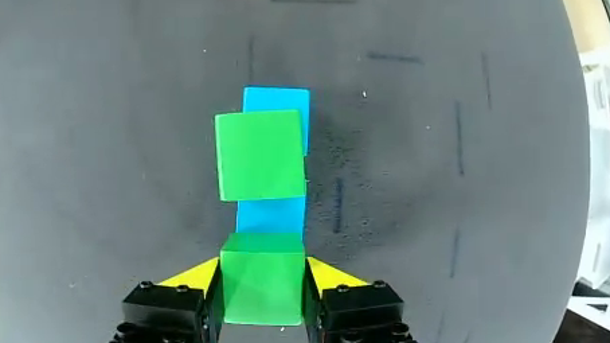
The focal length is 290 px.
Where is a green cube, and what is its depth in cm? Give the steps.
Pixel: (259, 144)
Opposite edges: (257, 111), (262, 199)
Apparent size = √((262 − 257)² + (199 − 111)²) = 88 px
Physical size ≈ 2.9 cm
Depth = focal length × physical size / apparent size = 290 × 2.9 / 88 = 9.6 cm
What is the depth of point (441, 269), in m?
0.150
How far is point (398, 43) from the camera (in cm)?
15.1
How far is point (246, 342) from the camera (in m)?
0.153
